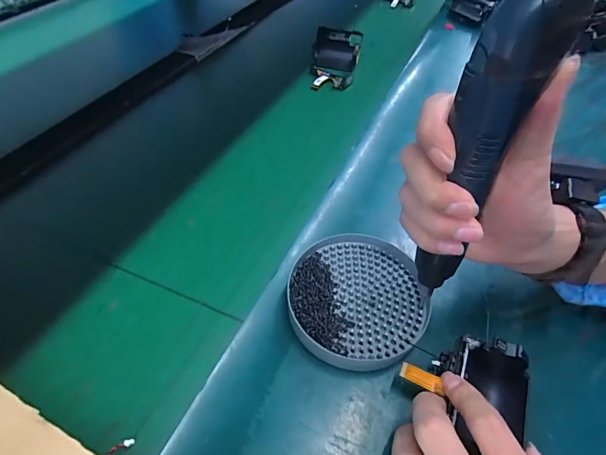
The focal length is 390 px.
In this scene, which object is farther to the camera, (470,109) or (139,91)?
(139,91)

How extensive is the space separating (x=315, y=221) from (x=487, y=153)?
0.199 meters

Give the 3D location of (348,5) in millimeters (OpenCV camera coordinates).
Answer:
(135, -649, 1121)

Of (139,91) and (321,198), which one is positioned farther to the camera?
(139,91)

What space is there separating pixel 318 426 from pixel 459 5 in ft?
2.447

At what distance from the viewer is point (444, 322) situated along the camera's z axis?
317 mm

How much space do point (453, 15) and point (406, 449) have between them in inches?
28.73

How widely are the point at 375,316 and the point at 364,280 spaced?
3.2 cm

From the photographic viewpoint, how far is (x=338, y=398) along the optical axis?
27.3 cm

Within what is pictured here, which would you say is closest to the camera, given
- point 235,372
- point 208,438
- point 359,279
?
point 208,438

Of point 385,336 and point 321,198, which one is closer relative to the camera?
point 385,336

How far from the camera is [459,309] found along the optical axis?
12.80 inches

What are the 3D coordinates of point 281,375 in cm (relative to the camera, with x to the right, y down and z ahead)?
(-1.5, 10.8, 28.1)

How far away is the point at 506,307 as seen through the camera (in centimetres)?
32.6

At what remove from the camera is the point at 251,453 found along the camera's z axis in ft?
0.810

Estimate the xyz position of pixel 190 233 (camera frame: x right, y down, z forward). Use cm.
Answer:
(-10.6, 0.6, 37.4)

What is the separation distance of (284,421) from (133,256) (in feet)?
0.658

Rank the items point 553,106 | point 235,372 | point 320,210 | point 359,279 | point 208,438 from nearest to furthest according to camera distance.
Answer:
1. point 553,106
2. point 208,438
3. point 235,372
4. point 359,279
5. point 320,210

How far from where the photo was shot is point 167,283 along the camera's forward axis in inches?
13.48

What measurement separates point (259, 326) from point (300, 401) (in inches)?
2.50

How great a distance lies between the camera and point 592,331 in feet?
1.016

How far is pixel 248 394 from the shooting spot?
0.271 m

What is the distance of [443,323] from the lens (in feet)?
1.037
